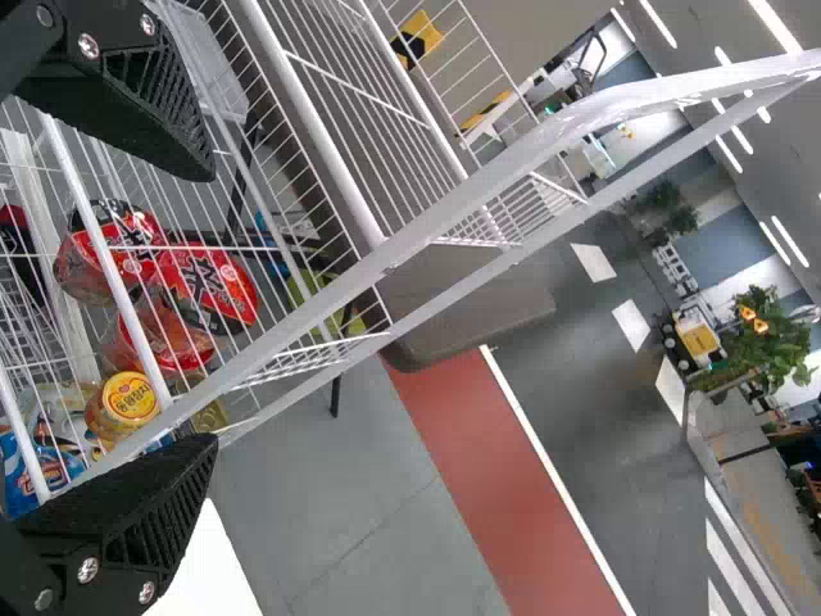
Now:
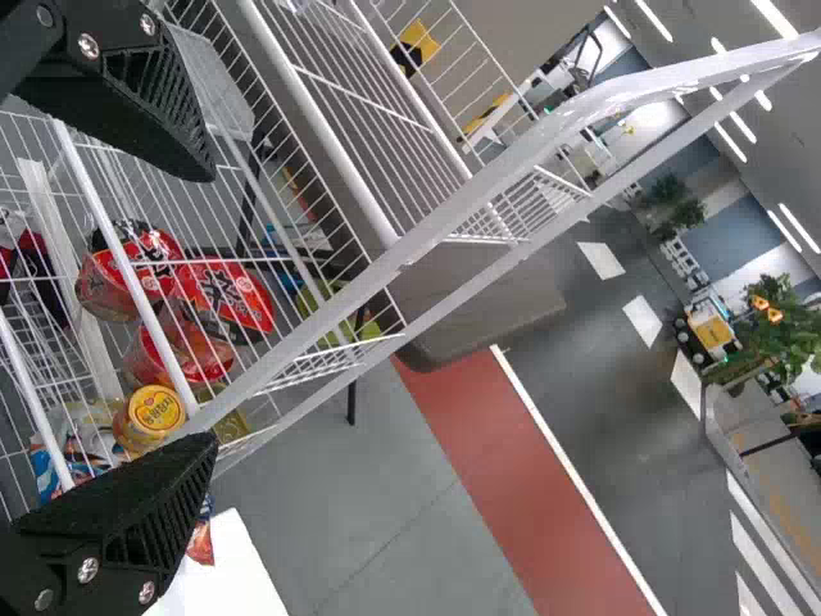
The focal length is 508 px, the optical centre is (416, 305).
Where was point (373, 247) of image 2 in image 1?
[361, 245]
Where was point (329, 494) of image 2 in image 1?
[307, 486]
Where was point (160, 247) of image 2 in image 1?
[144, 229]
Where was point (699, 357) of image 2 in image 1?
[684, 364]
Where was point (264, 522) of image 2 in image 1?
[241, 513]
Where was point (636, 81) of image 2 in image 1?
[639, 90]
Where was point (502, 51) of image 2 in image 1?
[505, 48]
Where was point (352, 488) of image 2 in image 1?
[331, 481]
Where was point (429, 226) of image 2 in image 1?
[418, 227]
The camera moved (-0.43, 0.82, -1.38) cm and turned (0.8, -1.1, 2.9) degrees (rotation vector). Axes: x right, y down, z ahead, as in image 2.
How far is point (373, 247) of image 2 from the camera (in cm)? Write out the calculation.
Match in image 1: (361, 245)
Lens distortion: small
Without the rotation = (361, 245) rotated by (-0.8, 1.1, -2.9) degrees = (368, 255)
Parallax in y = 255 - 247 = 8 px, too small to triangulate
Estimated depth ≈ 68.6 cm
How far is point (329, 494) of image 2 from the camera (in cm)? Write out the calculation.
Match in image 1: (307, 486)
Lens distortion: small
Without the rotation = (307, 486) rotated by (-0.8, 1.1, -2.9) degrees = (326, 498)
Parallax in y = 498 - 494 = 4 px, too small to triangulate
Estimated depth ≈ 138.7 cm
